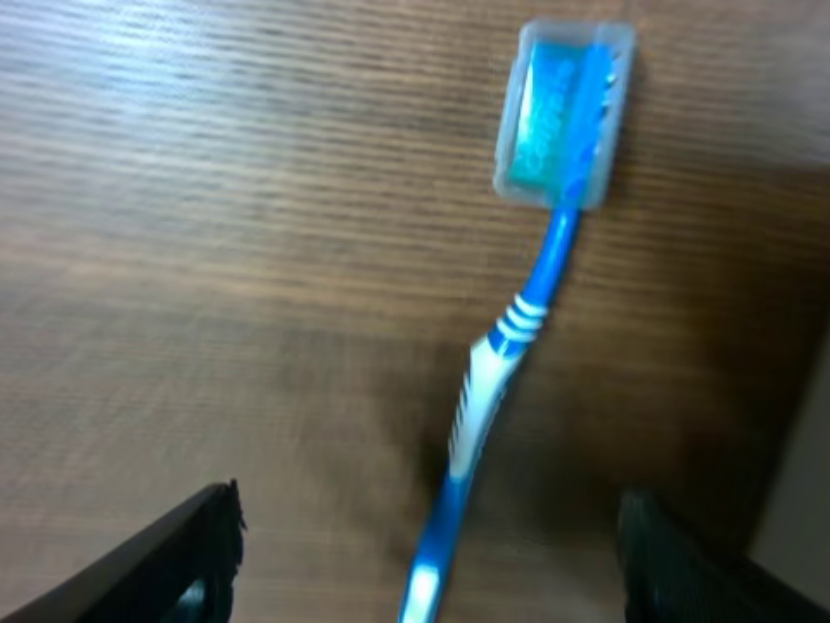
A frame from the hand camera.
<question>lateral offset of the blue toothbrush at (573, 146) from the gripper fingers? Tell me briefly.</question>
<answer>Close to 3.0 cm to the right.</answer>
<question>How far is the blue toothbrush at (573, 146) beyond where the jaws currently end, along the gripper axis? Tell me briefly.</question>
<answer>Looks like 5.0 cm.</answer>
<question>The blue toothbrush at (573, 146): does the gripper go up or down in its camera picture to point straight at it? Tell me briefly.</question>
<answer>It's up.</answer>
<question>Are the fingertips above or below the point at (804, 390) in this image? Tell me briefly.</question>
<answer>In the image, the fingertips are below the point at (804, 390).</answer>
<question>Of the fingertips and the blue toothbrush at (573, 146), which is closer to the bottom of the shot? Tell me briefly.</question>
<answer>The fingertips are closer to the bottom edge than the blue toothbrush at (573, 146).</answer>
